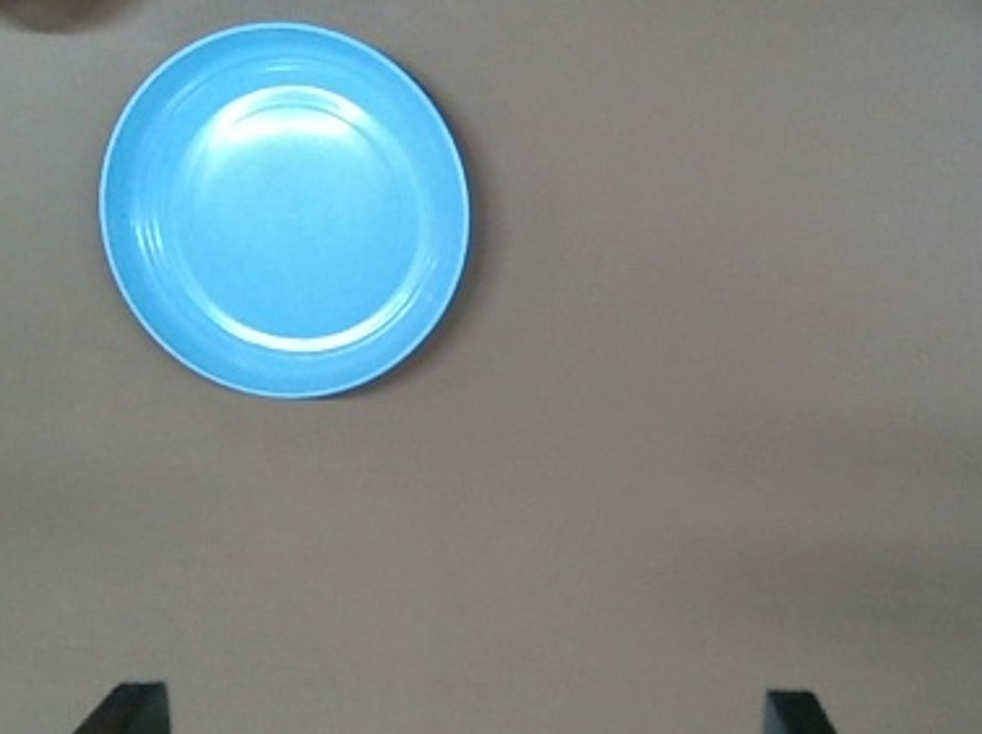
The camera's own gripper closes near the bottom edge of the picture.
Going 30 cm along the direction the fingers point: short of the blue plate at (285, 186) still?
Yep

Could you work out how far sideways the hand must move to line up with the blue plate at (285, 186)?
For the blue plate at (285, 186): 12.5 cm to the left.

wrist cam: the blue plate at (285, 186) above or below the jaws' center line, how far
Roughly 10.2 cm up.

